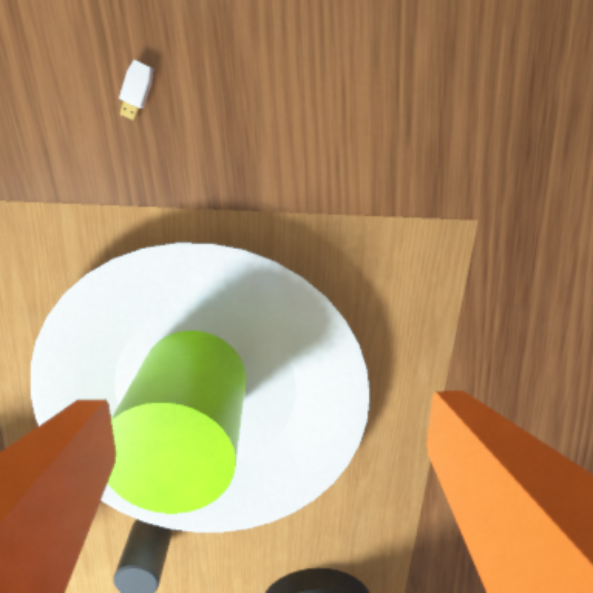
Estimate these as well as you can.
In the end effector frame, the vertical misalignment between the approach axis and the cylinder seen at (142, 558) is 0.186 meters down.
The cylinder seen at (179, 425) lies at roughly 0.200 meters from the camera.
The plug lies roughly 0.182 meters from the fingertips.
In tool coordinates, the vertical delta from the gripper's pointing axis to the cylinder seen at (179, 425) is 0.053 meters down.
